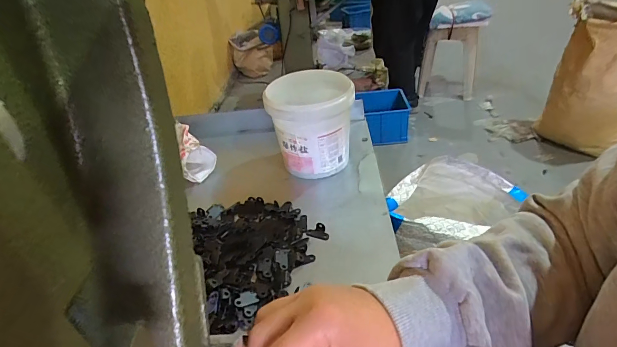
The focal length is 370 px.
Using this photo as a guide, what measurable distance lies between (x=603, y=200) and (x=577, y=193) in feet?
0.139

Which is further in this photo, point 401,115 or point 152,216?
point 401,115

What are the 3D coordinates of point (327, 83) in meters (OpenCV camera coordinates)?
(0.029, -0.135, 0.548)

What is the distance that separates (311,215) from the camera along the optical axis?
47.3 centimetres

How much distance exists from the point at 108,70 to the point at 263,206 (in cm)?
38.5

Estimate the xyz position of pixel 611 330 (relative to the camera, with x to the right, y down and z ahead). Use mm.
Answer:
(192, 100, 231)

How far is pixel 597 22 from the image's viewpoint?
1.452 m

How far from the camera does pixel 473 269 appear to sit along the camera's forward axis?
0.277 metres

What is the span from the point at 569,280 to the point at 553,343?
0.063m

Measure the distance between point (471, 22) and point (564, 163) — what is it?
3.010ft

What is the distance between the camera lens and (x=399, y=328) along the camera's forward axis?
0.235m

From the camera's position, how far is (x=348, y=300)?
0.243 metres

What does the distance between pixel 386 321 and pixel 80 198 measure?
19.0cm

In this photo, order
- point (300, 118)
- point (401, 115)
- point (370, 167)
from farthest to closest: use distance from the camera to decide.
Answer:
point (401, 115) → point (370, 167) → point (300, 118)

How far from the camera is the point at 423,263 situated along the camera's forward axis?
28.2 cm

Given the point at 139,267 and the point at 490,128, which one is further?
the point at 490,128

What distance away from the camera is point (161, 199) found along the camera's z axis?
0.390ft

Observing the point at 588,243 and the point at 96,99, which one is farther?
the point at 588,243

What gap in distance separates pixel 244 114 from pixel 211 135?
70 mm

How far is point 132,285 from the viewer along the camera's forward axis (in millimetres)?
118

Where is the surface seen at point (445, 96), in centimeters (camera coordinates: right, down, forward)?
(94.4, -52.9, 251.7)

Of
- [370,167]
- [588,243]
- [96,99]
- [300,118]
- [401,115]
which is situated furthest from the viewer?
[401,115]

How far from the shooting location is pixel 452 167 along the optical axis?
92.1cm
